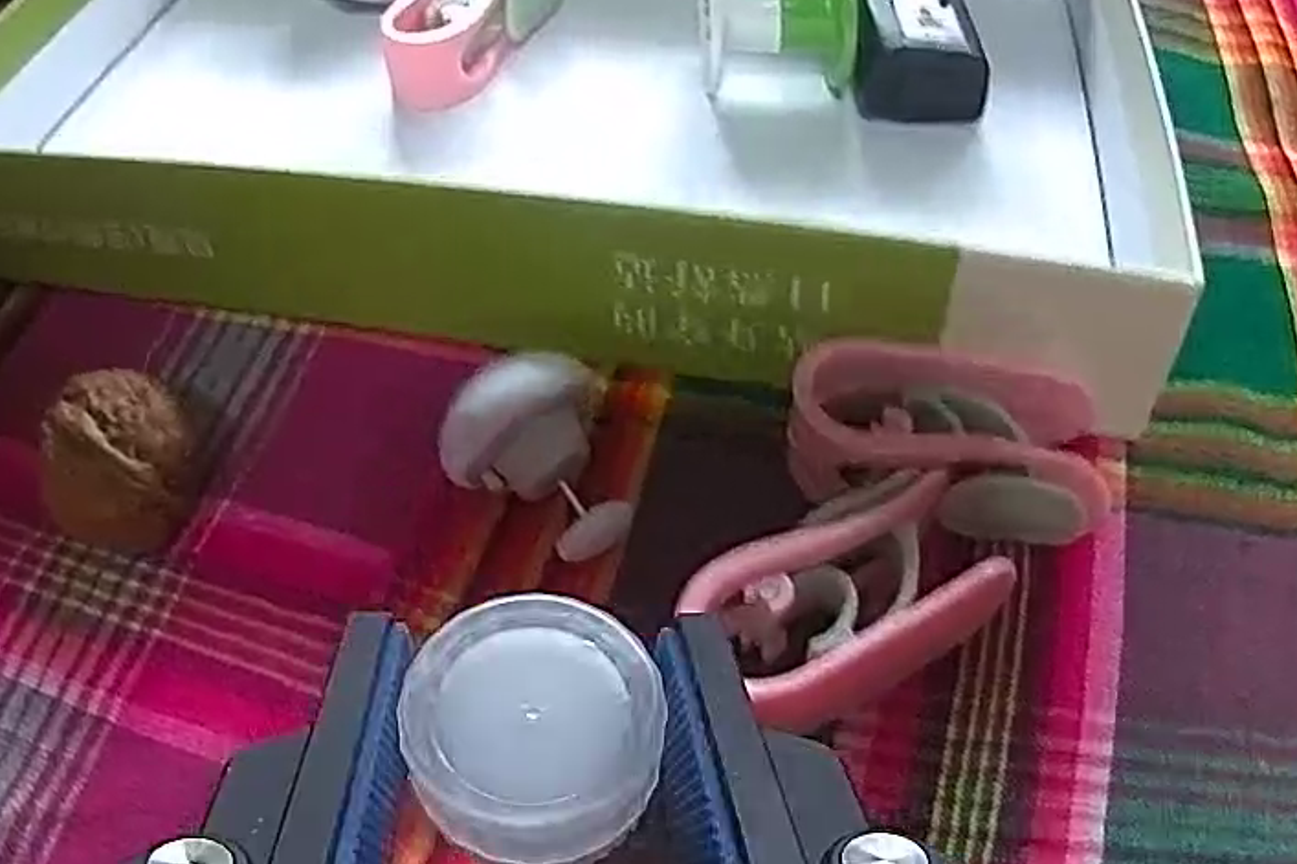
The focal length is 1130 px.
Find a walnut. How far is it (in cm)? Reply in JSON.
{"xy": [121, 459], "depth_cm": 16.1}
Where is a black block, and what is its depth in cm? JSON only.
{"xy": [916, 15], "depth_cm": 21.4}
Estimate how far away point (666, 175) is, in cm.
21.9
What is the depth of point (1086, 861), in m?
0.12
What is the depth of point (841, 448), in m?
0.15
